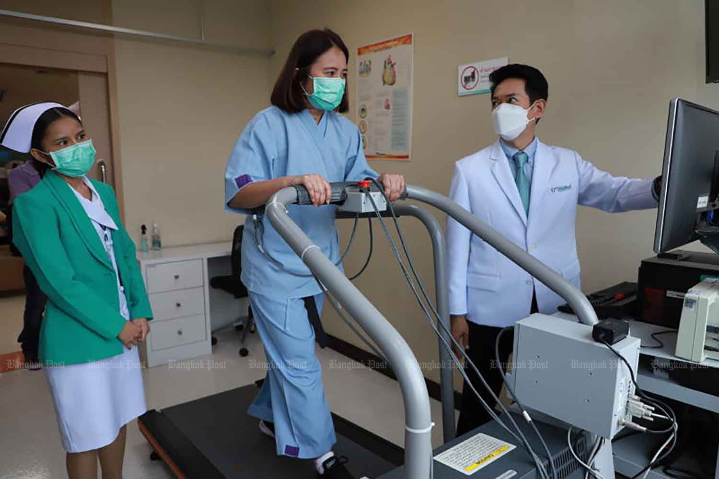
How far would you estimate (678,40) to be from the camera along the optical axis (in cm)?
187

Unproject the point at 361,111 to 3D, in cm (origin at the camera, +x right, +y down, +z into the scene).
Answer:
(1, -88, 338)

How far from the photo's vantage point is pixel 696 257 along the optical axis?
1.59 metres

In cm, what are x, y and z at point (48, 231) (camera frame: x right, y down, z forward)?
(-97, -3, 152)

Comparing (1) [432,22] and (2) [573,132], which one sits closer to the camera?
(2) [573,132]

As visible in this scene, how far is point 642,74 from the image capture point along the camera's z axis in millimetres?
1976

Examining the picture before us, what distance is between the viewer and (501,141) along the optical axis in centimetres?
189

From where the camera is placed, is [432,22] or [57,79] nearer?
[432,22]

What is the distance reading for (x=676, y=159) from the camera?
113 cm

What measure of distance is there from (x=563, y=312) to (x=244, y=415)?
159 centimetres

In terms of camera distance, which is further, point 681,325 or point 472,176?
point 472,176

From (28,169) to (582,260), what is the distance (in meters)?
3.57

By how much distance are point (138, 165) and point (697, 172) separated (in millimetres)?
3647

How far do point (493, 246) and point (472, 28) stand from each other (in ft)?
5.67

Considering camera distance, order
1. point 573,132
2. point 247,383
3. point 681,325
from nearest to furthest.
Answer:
point 681,325 → point 573,132 → point 247,383

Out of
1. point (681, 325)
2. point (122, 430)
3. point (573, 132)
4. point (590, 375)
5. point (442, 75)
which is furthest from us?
point (442, 75)

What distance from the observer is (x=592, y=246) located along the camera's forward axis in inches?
87.0

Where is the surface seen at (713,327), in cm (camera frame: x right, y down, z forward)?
(89, 22, 123)

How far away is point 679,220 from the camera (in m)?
1.20

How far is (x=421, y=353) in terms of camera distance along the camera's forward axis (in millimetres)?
3002

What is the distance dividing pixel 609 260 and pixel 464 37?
137cm

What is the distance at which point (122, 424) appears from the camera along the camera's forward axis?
1.73 meters

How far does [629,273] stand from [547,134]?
2.39 ft
